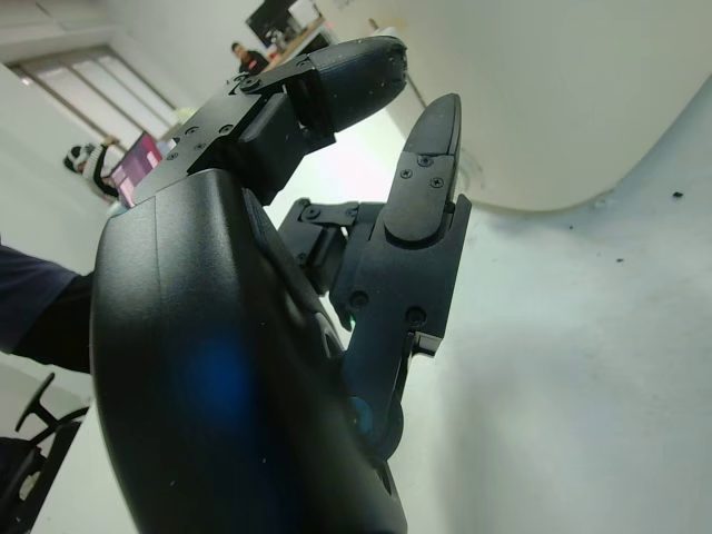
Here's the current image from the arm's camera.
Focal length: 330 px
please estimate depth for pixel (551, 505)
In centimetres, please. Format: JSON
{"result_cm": 9.8}
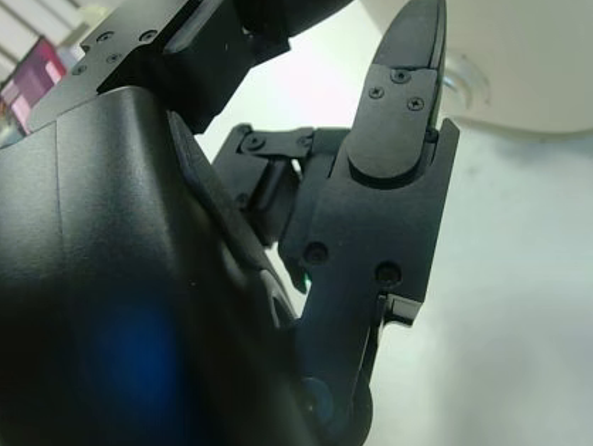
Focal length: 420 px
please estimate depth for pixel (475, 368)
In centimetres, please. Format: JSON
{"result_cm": 14.2}
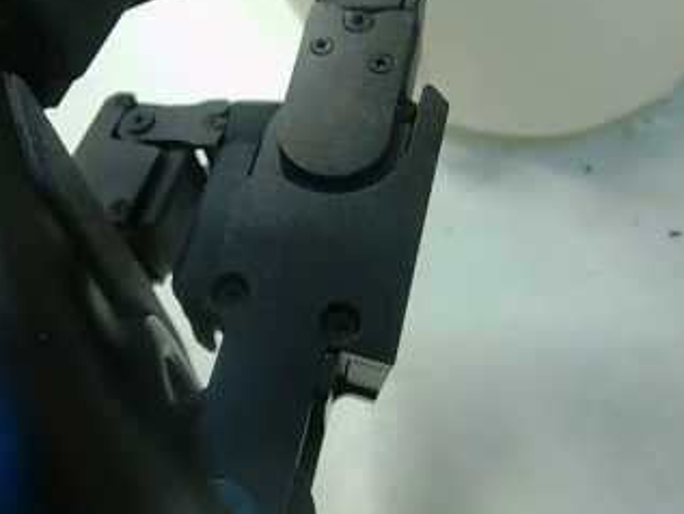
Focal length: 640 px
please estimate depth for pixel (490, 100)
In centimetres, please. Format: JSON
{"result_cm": 16.7}
